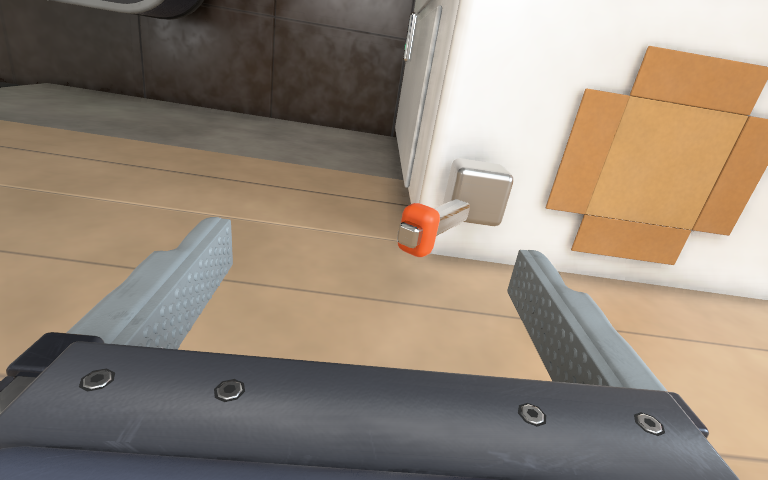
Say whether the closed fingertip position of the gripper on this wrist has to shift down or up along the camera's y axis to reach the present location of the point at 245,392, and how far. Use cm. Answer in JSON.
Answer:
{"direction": "down", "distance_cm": 1.8}

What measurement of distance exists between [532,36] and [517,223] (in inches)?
8.34

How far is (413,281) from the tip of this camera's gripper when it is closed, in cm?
30.7

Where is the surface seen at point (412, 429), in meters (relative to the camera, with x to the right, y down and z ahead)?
(0.004, 0.030, 0.065)

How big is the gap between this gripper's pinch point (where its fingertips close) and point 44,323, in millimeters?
306

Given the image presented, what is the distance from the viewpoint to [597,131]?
1.529ft

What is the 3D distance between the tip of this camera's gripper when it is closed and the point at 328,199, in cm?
51.3

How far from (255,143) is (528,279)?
86.8 cm

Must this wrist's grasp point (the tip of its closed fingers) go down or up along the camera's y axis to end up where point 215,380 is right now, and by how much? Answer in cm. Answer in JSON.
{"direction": "down", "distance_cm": 1.7}

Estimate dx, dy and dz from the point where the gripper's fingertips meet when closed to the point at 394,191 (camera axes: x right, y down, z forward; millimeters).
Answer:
(23, -95, 593)

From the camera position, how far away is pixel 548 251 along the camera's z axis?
1.766ft

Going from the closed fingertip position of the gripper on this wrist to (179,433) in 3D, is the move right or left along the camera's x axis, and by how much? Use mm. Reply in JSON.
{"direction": "left", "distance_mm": 26}

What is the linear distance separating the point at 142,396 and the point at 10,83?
5.138ft

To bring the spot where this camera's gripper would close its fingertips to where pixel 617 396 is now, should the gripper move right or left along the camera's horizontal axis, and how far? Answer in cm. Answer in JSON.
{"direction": "right", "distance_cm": 4.7}

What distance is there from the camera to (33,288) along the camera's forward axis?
1.161ft

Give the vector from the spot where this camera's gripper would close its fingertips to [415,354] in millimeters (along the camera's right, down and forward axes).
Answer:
(30, 91, 189)

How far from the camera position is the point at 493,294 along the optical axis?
1.532 ft

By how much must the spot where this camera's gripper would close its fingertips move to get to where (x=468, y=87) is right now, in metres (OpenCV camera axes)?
(0.096, -0.174, 0.291)

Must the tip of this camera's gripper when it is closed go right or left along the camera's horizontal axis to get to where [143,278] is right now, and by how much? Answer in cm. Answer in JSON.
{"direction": "left", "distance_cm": 6.3}

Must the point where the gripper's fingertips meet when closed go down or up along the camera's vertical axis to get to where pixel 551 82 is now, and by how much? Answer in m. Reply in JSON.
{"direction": "up", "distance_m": 0.179}
